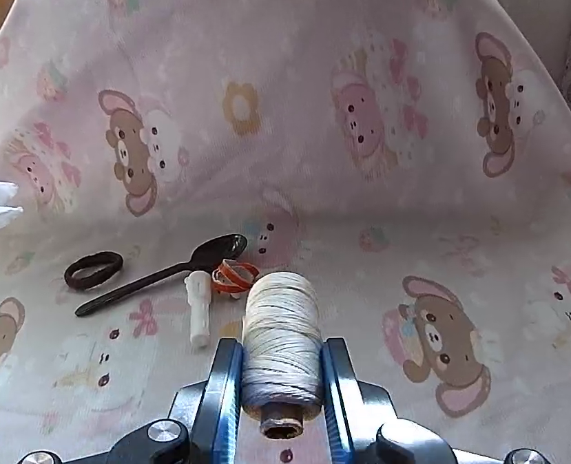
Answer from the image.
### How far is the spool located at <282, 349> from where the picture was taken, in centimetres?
11.3 centimetres

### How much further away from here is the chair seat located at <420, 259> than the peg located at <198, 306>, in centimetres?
3.8 centimetres

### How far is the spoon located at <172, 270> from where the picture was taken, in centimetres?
25.6 centimetres

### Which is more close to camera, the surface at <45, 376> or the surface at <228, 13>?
The surface at <45, 376>

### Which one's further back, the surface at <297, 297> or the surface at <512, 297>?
The surface at <512, 297>

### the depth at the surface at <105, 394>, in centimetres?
18.4 centimetres

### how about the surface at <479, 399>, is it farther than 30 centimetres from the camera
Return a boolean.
False

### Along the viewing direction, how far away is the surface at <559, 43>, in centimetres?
37.9 centimetres

